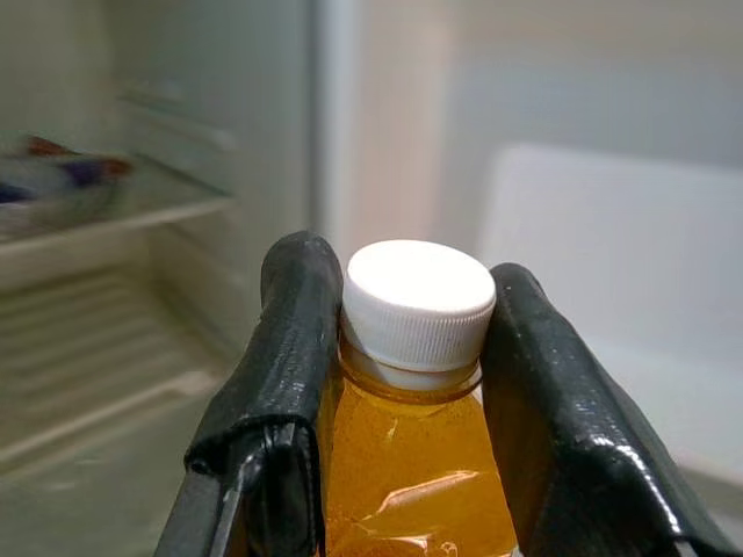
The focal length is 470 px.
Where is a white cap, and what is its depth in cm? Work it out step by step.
Location: (419, 298)
Opposite edges: (343, 305), (488, 324)
Apparent span = √((488 − 343)² + (324 − 305)²) = 146 px
True span ≈ 2.5 cm
Depth = focal length × true span / apparent span = 470 × 2.5 / 146 = 8.0 cm
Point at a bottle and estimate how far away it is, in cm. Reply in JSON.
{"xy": [413, 487], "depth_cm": 9.3}
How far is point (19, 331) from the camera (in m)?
0.47
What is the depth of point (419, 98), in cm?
24.5
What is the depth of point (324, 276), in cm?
8.3
